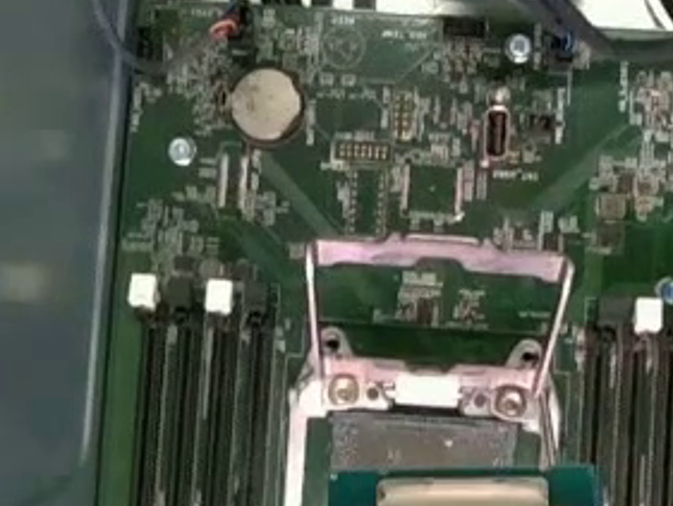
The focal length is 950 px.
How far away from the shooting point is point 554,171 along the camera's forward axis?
10.51 inches

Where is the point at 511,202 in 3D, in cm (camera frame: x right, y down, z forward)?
(5.0, -1.4, 26.8)

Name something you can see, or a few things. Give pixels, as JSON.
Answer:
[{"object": "cpu cover", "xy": [439, 255]}]

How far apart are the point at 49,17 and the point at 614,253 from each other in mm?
160

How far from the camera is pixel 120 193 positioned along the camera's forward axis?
27.9 cm

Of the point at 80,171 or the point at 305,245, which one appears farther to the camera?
the point at 305,245

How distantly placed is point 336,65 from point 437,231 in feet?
0.183

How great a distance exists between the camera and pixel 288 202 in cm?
27.3

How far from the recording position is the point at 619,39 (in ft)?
0.836

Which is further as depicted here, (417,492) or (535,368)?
(535,368)

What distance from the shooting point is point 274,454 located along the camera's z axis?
0.884ft

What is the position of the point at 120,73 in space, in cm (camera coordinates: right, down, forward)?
(-6.0, -5.1, 27.1)

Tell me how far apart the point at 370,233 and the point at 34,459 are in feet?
0.343

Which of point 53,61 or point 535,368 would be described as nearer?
point 53,61

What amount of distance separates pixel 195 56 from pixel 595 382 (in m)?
0.146

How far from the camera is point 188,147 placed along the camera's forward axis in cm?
27.5

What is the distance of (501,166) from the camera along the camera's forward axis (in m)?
0.268

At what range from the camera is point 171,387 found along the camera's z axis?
27.3 centimetres
